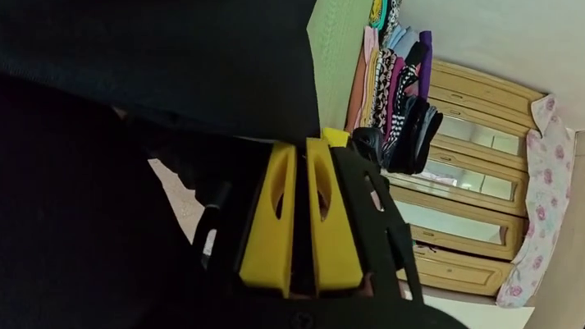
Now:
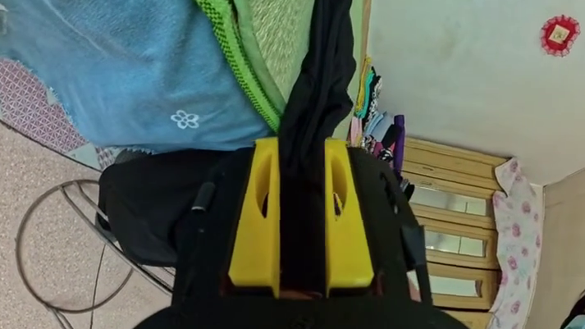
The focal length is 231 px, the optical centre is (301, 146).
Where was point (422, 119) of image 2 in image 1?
[452, 35]
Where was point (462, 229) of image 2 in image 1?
[490, 167]
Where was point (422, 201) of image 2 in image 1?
[450, 132]
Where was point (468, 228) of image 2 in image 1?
[497, 167]
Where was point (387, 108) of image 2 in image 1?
[411, 22]
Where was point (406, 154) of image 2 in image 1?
[433, 78]
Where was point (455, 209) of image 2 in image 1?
[484, 144]
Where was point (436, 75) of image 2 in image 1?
out of view
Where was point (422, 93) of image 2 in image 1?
[452, 5]
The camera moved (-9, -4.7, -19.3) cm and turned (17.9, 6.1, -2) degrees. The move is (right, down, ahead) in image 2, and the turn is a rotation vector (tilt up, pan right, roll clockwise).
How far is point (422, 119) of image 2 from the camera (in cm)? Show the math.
Match in image 1: (452, 35)
Lens distortion: too large to triangulate
Estimated depth ≈ 185.0 cm
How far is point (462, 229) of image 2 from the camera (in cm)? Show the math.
Match in image 1: (490, 167)
Lens distortion: too large to triangulate
Estimated depth ≈ 172.2 cm
